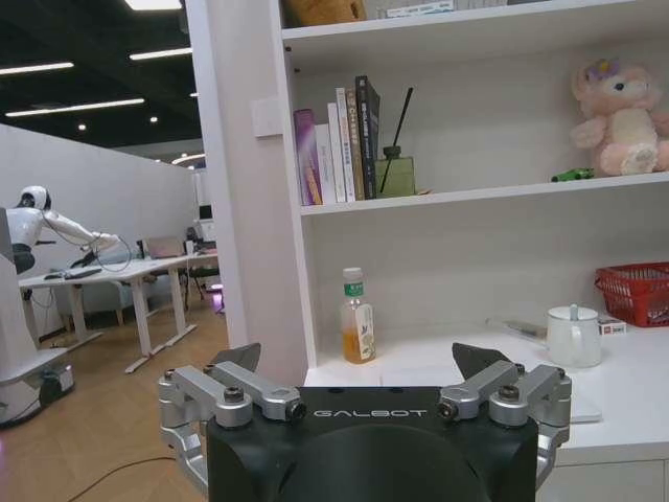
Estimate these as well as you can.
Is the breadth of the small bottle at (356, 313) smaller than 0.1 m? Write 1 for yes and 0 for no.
1
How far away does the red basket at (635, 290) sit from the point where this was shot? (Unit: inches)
Measured from the camera, the red basket at (635, 290) is 36.0 in away.
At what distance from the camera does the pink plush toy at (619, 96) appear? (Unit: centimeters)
Seen from the camera, the pink plush toy at (619, 96) lies at a depth of 90.7 cm.
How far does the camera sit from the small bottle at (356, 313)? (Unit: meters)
From the lens, the small bottle at (356, 313) is about 0.866 m away.
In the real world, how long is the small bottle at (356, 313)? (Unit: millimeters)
From one end to the other, the small bottle at (356, 313) is roughly 206 mm.
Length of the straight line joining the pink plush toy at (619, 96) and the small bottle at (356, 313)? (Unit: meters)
The Euclidean distance from the pink plush toy at (619, 96) to the small bottle at (356, 313) measures 0.758 m.
